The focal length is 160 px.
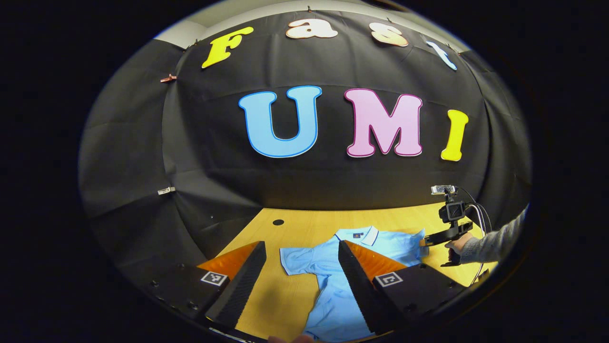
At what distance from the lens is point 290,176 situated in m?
0.682

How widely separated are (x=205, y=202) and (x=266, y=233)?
1.261ft

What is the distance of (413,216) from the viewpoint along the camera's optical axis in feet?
1.817

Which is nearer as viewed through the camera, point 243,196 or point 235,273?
point 235,273

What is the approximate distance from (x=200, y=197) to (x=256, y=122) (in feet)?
1.680

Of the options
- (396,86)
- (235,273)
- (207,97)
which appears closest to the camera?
(235,273)

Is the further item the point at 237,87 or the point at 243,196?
the point at 243,196

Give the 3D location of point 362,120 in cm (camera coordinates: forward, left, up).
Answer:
(53.6, -23.4, 23.8)

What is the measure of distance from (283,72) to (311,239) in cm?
79.1

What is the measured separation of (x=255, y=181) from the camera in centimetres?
71.3

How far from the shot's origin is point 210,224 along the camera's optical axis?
67.5 cm

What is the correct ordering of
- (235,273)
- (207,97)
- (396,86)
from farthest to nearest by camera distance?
1. (207,97)
2. (396,86)
3. (235,273)

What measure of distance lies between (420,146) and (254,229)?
2.772ft

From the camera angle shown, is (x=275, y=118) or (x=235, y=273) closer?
(x=235, y=273)

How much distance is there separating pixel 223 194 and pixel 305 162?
47.6 cm

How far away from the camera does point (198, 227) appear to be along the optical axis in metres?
0.626

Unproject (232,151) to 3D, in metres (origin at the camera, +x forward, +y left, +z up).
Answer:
(0.658, 0.331, 0.121)

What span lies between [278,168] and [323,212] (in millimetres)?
332

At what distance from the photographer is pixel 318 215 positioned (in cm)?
71.6

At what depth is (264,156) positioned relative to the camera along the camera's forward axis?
2.141ft

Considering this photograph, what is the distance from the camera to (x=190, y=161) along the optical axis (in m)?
0.625

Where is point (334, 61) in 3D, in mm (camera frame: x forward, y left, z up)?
(480, -136, 557)

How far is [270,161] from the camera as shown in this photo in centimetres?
66.0
